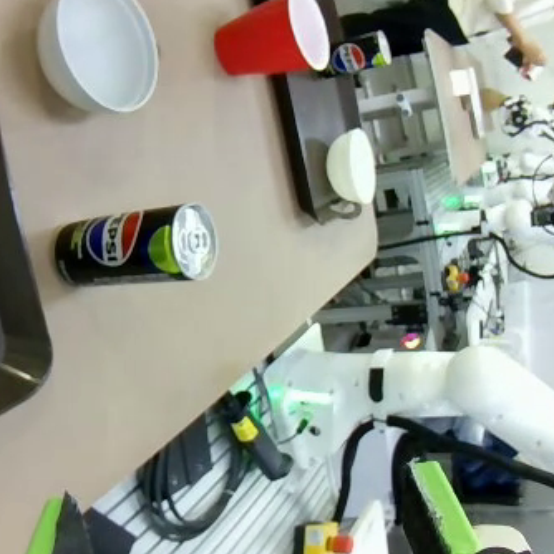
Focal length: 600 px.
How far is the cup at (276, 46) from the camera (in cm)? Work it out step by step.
True size ≈ 8.1 cm
Edge pixels: (256, 6), (289, 72)
Size in the image = √((289 − 256)² + (72 − 6)²) = 74 px
Depth = focal length × true size / size in the image = 600 × 8.1 / 74 = 65.7 cm
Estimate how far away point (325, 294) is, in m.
0.873
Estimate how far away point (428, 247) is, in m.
2.485
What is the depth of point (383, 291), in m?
2.922
